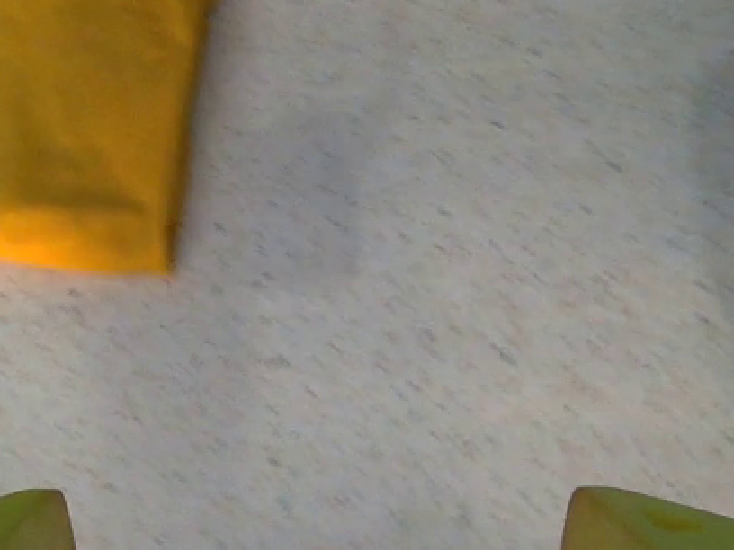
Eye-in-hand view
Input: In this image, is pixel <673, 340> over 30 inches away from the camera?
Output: No
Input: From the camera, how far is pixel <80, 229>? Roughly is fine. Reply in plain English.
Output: Pixel <80, 229> lies at roughly 0.32 meters from the camera.
